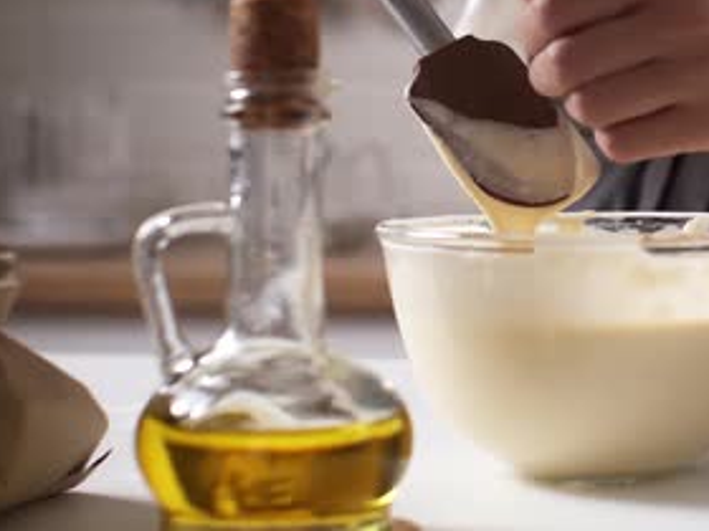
The camera's distance to the glass mixing bowl comes out to 128cm.
The camera's distance to the bowl rim comes out to 128cm.
The camera's distance to the metal spoon comes out to 132cm.
The camera's distance to point [294, 345] comes out to 113cm.
